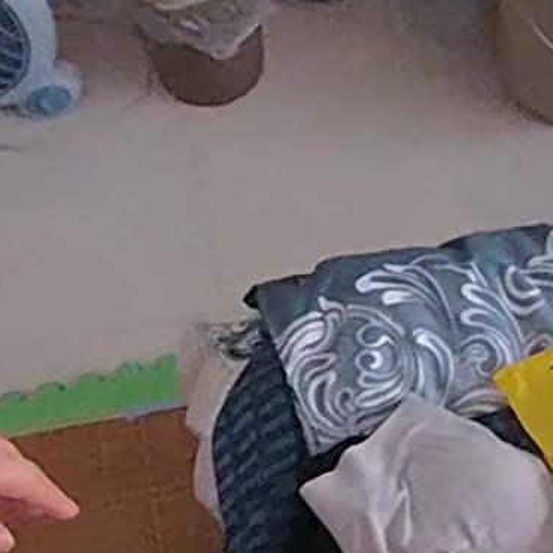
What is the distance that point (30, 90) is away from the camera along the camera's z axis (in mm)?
1657

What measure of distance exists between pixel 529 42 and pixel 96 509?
109.6 cm

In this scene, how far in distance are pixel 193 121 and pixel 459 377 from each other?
46.06 inches

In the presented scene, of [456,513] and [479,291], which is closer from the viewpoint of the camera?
[456,513]

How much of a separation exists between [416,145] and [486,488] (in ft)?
3.96

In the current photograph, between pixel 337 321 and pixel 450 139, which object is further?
pixel 450 139

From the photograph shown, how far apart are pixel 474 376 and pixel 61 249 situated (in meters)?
1.35

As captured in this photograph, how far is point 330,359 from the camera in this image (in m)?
0.76

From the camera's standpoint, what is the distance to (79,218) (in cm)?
190.5

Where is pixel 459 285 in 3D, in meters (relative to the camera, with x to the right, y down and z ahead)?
(0.165, 0.008, 0.773)

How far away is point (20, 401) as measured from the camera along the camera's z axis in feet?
4.72

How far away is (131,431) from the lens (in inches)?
53.58

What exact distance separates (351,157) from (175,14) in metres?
0.46

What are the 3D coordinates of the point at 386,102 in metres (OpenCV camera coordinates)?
(0.219, -0.332, 1.738)

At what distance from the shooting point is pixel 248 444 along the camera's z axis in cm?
78.7

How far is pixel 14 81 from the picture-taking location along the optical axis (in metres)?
1.63

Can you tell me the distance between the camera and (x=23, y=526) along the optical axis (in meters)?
1.29

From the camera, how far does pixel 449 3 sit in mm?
1641

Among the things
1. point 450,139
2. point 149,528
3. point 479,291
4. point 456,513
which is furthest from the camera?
point 450,139

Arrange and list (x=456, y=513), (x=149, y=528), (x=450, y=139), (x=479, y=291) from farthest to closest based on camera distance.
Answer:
(x=450, y=139) → (x=149, y=528) → (x=479, y=291) → (x=456, y=513)

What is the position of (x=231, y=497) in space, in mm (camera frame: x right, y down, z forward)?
(-41, 199, 773)

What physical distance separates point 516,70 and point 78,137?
2.822 feet

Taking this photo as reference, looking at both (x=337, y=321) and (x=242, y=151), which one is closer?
(x=337, y=321)
